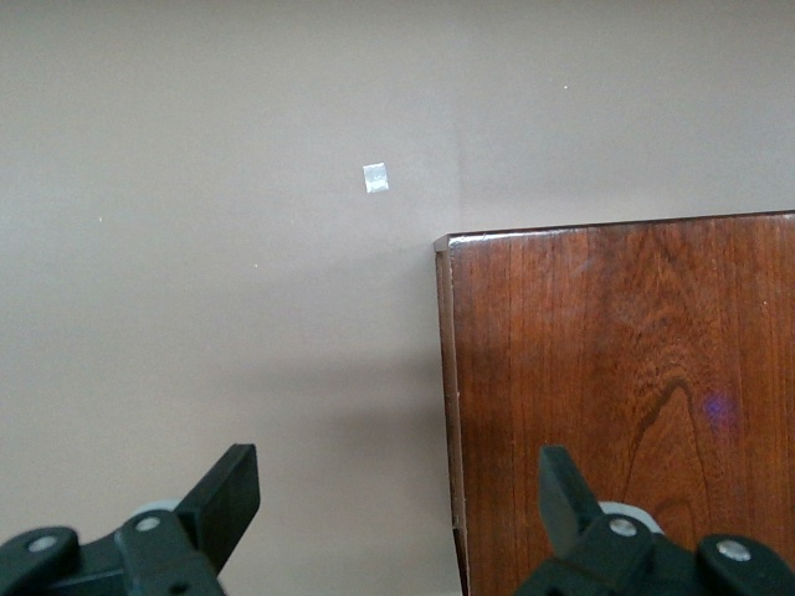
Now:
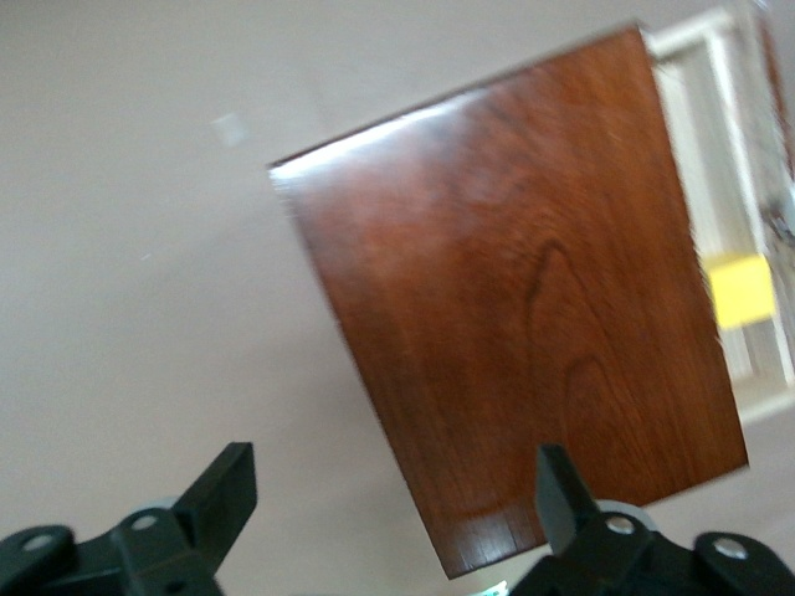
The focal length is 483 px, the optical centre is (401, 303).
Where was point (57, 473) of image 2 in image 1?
[96, 442]
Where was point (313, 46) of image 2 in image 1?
[472, 128]
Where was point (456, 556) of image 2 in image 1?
out of view
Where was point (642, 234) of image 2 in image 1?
[766, 398]
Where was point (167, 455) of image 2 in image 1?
[205, 457]
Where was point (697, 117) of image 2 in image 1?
out of view
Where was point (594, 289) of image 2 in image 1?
[705, 436]
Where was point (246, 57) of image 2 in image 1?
[410, 120]
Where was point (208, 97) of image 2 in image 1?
[364, 144]
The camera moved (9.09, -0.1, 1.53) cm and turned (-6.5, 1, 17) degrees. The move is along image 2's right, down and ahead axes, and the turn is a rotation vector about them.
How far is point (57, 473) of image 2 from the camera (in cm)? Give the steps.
In image 1: (96, 442)
Lens distortion: small
Without the rotation = (96, 442) rotated by (6.5, -1, -17) degrees = (140, 467)
Disparity in x = 140 − 57 = 83 px
Pixels from centre = 140 − 401 = -261 px
Depth = (focal length × move right − pixels from centre × move ahead) / disparity = (483 × 9.09 − (-261) × 1.53) / 83 = (4390.47 − (-399.33)) / 83 = 4789.8 / 83 = 57.7 cm
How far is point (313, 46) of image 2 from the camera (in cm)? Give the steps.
In image 1: (472, 128)
Lens distortion: small
Without the rotation = (472, 128) rotated by (6.5, -1, -17) degrees = (402, 51)
Disparity in x = 402 − 313 = 89 px
Pixels from centre = 402 − 401 = 1 px
Depth = (focal length × move right − pixels from centre × move ahead) / disparity = (483 × 9.09 − 1 × 1.53) / 89 = (4390.47 − 1.53) / 89 = 4388.94 / 89 = 49.3 cm
